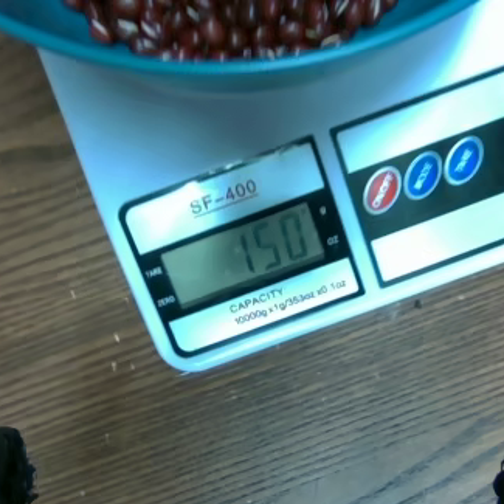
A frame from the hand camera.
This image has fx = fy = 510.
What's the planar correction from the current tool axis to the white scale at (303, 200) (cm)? 0.9 cm right and 2.3 cm up
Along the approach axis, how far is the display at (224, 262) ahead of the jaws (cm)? 8.3 cm
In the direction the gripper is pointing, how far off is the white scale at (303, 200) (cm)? 9.0 cm
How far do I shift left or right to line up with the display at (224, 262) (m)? 0.017 m left
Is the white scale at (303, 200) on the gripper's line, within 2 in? Yep
